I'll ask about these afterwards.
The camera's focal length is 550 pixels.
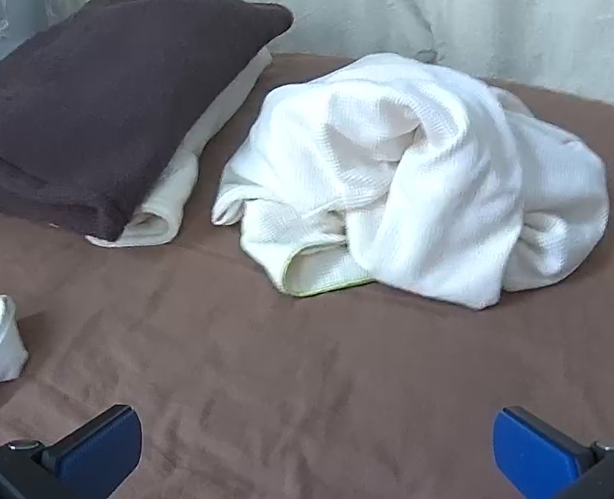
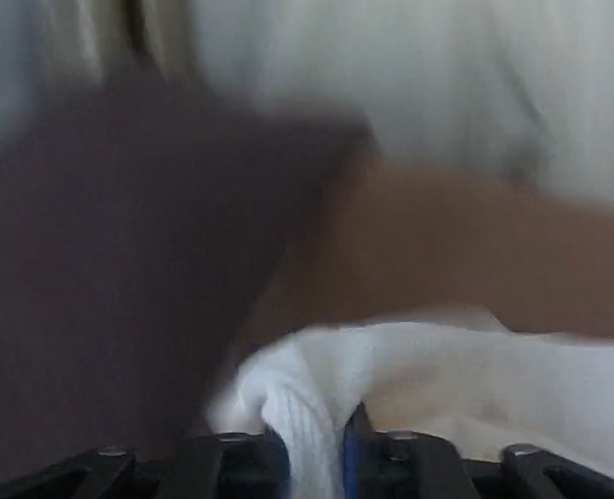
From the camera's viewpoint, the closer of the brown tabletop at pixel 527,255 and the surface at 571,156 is the brown tabletop at pixel 527,255.
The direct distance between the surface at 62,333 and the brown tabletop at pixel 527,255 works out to 340 millimeters.
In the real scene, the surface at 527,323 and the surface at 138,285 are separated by 257 millimeters, point to point.
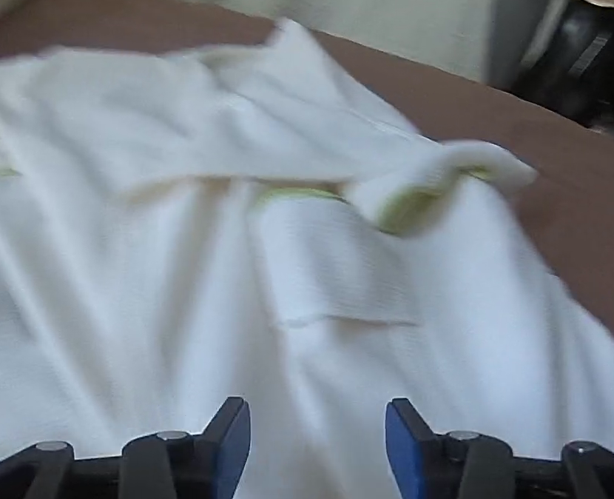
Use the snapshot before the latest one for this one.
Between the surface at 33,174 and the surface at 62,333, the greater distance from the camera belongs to the surface at 33,174.
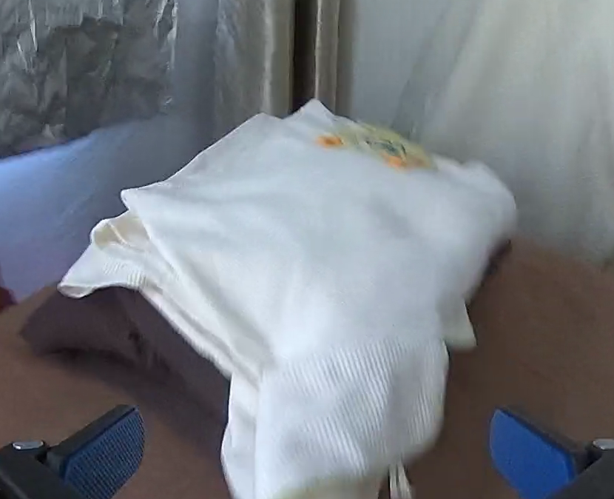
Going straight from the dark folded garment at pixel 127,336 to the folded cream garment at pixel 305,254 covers 132 millimeters.
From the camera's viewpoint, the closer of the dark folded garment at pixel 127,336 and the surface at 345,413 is the surface at 345,413.
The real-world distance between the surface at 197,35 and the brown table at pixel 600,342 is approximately 877 millimeters.
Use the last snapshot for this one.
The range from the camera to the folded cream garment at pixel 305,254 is 361 millimeters.
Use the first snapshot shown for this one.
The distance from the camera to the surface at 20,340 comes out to 312 millimeters.
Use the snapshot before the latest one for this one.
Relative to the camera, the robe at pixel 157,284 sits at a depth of 237 millimeters.
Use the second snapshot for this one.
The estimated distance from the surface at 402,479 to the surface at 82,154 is 228 millimeters.
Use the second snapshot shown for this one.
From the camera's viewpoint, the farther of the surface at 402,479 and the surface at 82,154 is the surface at 82,154.
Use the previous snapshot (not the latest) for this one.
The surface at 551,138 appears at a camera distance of 612 millimeters.
